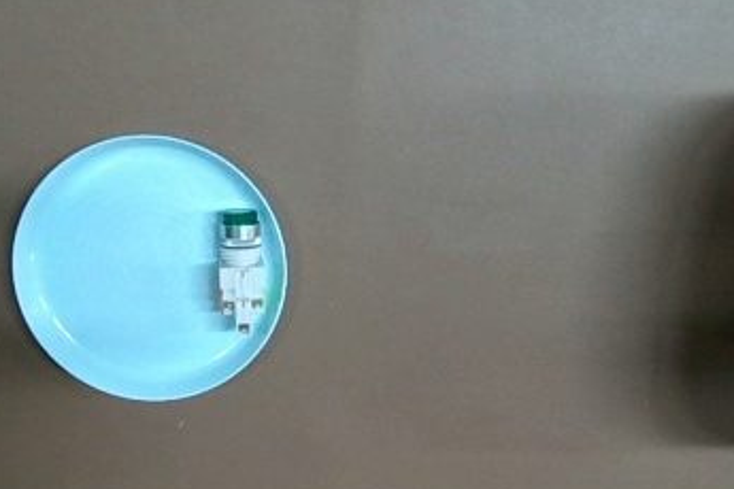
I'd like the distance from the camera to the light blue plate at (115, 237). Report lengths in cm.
56.5 cm.
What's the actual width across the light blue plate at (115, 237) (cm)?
18.5 cm.
